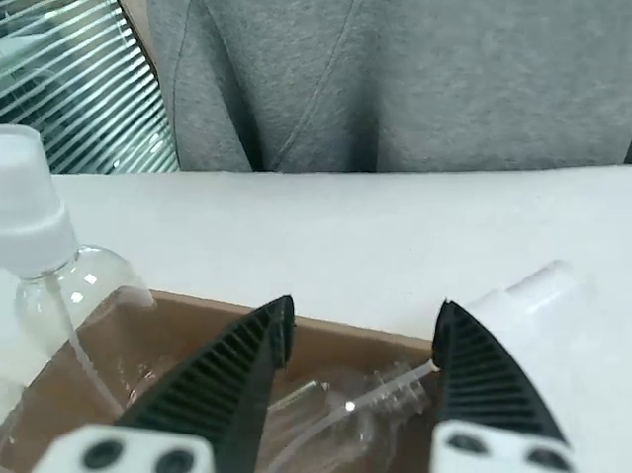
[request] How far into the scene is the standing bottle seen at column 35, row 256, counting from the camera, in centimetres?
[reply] 14.1 centimetres
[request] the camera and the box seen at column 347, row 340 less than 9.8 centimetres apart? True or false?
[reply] false
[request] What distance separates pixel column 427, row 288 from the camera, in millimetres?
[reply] 253 millimetres
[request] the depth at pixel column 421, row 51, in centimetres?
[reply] 29.9 centimetres
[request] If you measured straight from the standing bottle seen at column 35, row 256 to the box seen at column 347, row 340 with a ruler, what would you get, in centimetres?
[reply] 11.4 centimetres
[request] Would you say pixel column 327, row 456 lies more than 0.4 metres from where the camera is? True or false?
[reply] false
